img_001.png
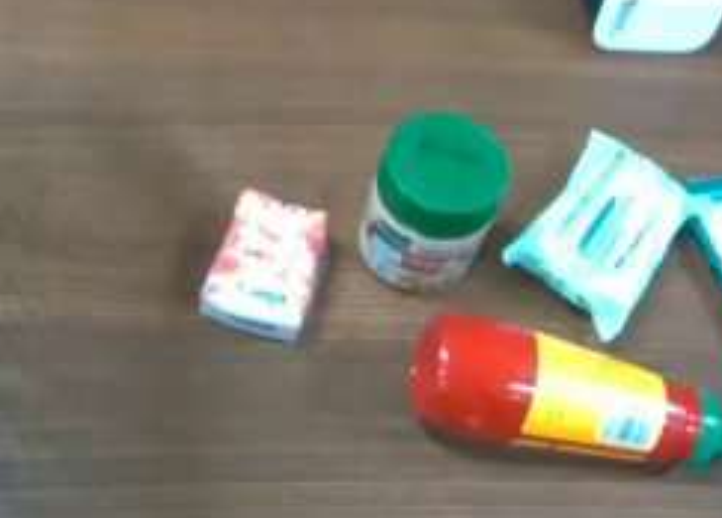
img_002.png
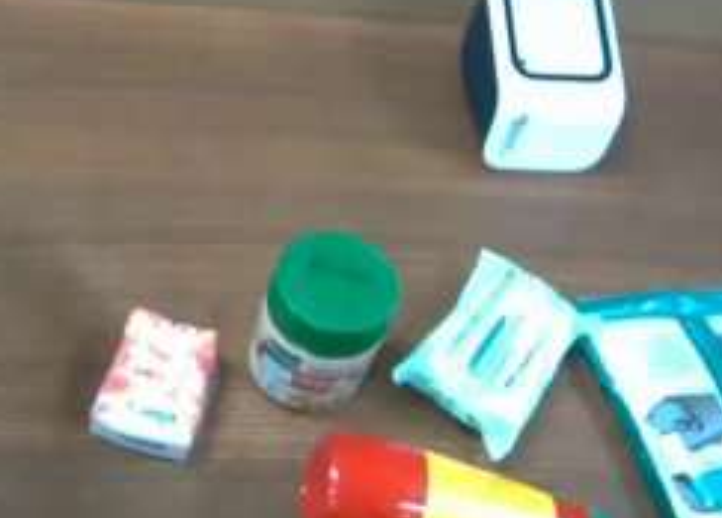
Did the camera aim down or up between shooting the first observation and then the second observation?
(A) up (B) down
(A) up
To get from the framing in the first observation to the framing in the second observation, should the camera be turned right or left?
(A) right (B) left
(A) right
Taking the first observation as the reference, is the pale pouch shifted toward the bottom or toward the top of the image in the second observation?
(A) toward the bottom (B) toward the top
(A) toward the bottom
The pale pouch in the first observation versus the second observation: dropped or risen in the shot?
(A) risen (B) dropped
(A) risen
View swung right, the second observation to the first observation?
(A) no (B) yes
(A) no
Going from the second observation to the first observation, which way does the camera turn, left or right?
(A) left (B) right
(A) left
